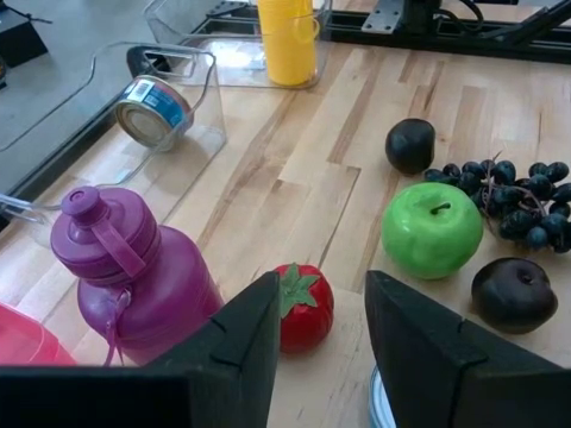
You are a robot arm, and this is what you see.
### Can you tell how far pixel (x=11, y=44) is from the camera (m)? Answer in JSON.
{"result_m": 2.602}

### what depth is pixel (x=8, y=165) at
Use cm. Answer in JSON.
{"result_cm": 194.4}

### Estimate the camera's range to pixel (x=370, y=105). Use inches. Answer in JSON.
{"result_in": 20.3}

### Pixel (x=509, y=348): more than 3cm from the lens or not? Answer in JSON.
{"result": true}

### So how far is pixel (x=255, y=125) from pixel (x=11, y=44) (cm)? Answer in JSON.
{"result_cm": 294.7}

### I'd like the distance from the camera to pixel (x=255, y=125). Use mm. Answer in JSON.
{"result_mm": 514}

